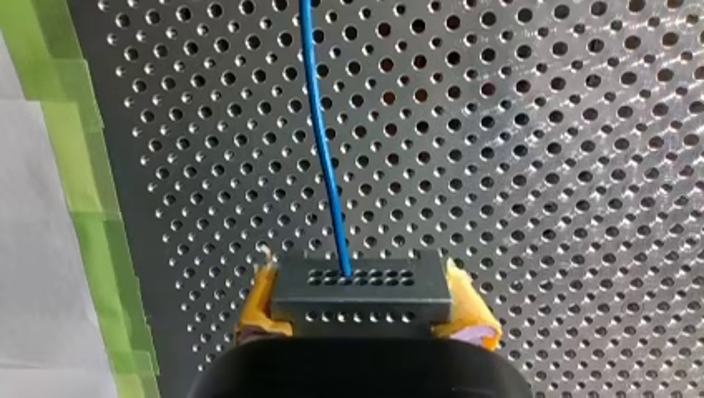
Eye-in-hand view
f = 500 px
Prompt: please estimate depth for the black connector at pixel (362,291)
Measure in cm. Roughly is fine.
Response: ~12 cm.

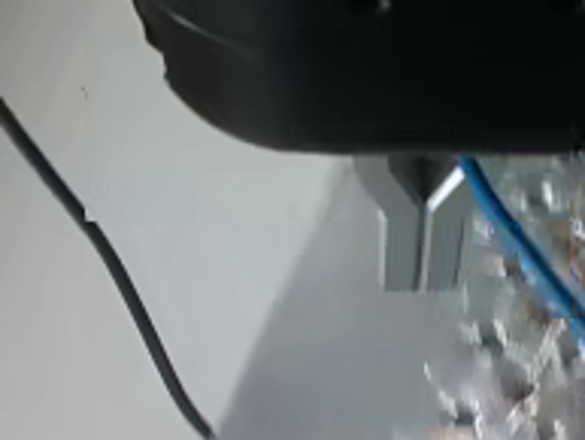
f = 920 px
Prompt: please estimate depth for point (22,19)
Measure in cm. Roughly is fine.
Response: ~38 cm.

